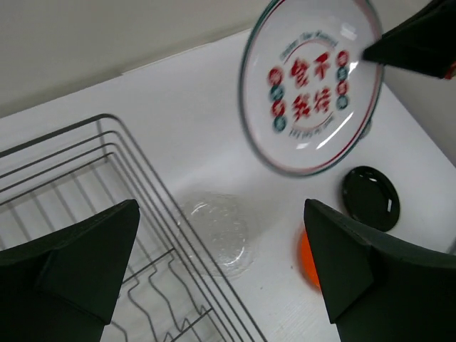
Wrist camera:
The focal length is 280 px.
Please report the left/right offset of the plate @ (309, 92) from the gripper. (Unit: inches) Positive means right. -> 3.6
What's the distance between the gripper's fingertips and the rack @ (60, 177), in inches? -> 15.8
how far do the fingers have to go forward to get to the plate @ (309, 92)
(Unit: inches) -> 6.9
